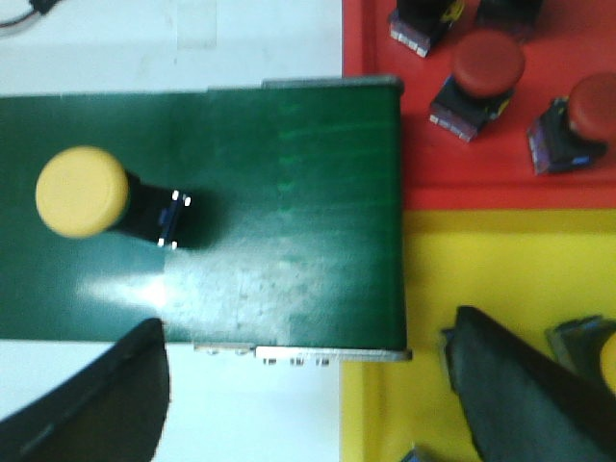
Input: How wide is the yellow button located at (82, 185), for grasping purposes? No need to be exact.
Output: About 4 cm.
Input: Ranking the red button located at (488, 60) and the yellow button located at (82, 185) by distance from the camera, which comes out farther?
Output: The red button.
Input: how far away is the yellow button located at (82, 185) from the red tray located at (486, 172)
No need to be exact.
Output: About 24 cm.
